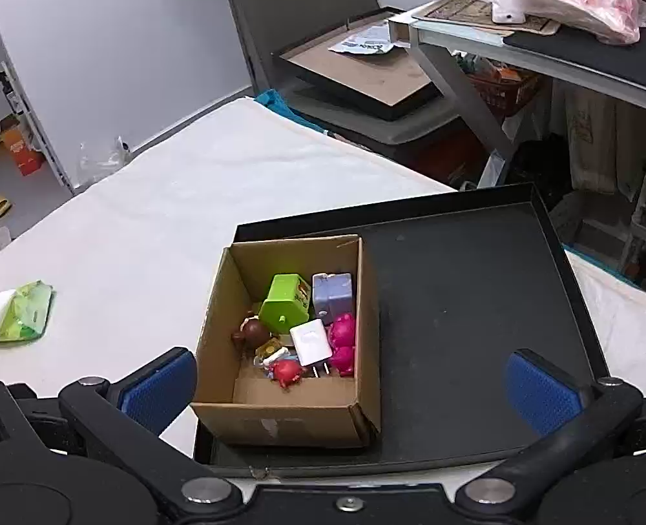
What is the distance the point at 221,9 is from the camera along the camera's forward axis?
1.75 m

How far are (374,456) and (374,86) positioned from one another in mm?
737

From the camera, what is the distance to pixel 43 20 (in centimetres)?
132.8

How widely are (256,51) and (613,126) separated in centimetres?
77.8

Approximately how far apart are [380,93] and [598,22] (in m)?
0.52

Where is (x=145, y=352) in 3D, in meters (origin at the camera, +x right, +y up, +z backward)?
(-0.223, -0.115, -0.569)

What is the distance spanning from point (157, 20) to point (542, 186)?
4.940ft

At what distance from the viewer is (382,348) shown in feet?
1.66

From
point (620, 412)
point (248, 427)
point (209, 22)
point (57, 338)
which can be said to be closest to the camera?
point (620, 412)

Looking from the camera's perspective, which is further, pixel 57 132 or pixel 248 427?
pixel 57 132

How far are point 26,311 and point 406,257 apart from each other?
552 mm

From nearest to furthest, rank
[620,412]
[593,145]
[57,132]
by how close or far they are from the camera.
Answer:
[620,412] < [593,145] < [57,132]

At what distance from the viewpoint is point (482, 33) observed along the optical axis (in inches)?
20.31

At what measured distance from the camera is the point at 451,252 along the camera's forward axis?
22.73 inches

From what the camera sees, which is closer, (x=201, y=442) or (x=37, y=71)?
(x=201, y=442)

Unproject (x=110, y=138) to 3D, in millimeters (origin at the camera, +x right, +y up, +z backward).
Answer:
(-834, 470, -1702)

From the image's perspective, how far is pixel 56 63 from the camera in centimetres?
144.3

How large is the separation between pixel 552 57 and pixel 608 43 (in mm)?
86

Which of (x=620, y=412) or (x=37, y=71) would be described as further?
(x=37, y=71)

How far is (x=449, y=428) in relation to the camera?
429 millimetres

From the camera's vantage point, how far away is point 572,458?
0.06 meters

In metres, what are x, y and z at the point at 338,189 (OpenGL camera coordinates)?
(0.023, 0.109, -0.715)

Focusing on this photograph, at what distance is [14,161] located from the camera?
2031mm
